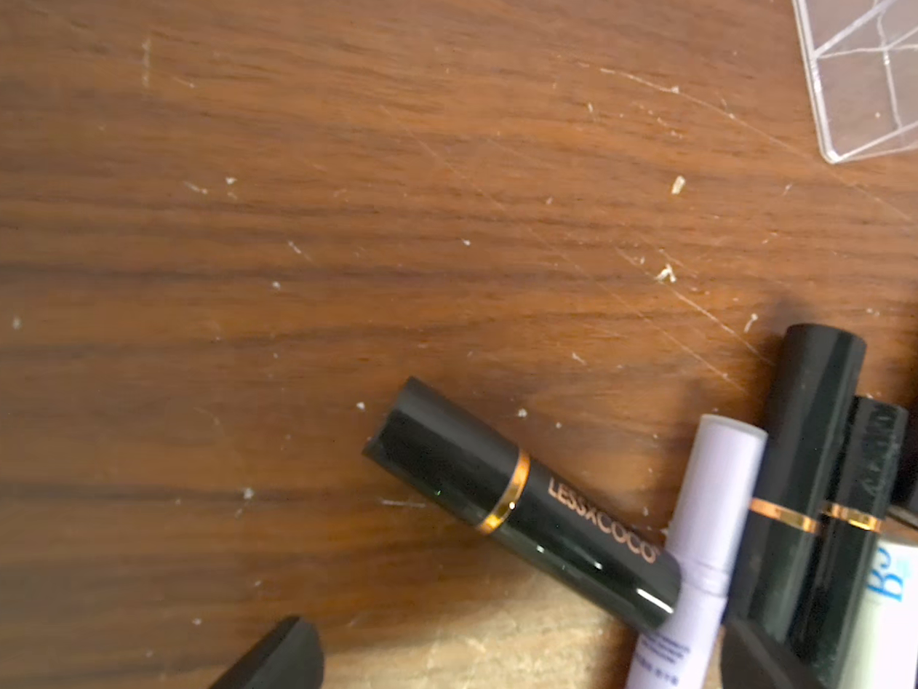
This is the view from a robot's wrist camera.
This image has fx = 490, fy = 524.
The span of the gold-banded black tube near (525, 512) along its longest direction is 81 mm.
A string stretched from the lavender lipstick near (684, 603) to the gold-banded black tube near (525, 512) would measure 49 mm.
